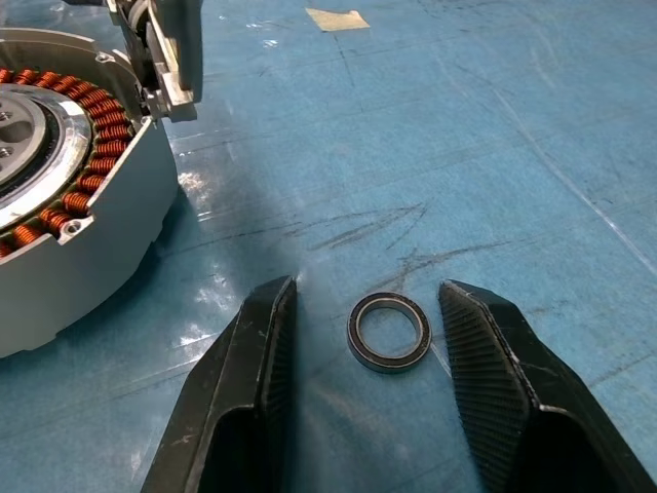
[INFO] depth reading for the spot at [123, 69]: 115 millimeters
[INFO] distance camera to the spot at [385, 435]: 85 millimeters
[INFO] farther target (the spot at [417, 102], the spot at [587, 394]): the spot at [417, 102]
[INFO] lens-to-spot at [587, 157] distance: 143 millimeters
